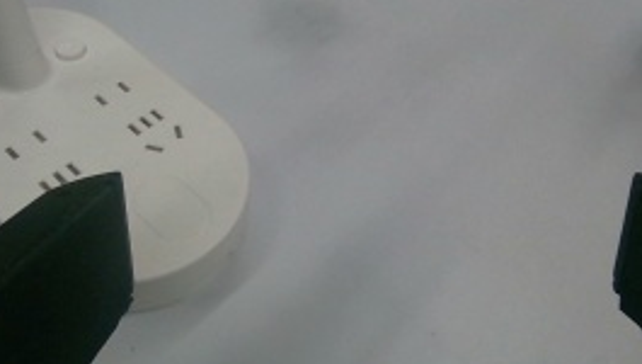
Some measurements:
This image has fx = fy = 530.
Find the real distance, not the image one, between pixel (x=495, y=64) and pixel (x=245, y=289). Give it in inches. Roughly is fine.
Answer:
My estimate is 9 in.
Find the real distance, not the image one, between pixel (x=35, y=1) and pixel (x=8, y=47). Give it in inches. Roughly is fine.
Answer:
My estimate is 5 in.
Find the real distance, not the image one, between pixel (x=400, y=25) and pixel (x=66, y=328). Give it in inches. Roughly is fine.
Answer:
My estimate is 13 in.
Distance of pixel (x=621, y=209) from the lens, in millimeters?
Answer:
About 294 mm from the camera.
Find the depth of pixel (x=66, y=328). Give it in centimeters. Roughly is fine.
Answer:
That's 7 cm.
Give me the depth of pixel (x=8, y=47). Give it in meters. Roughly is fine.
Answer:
0.22 m.
